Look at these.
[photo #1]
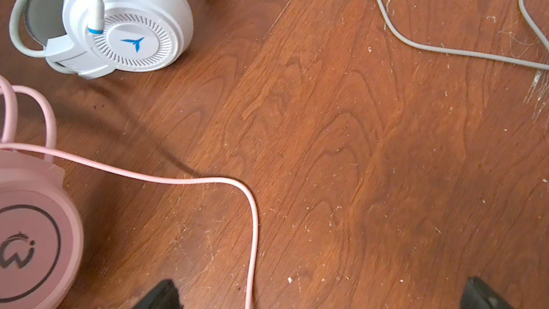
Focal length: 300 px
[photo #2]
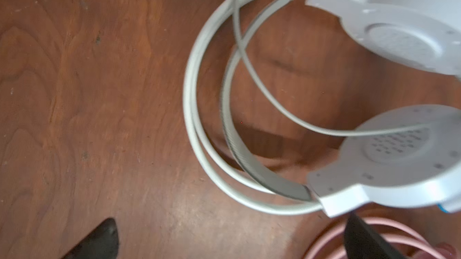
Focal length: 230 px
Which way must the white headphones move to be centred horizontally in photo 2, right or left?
left
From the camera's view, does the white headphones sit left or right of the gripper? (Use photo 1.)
left
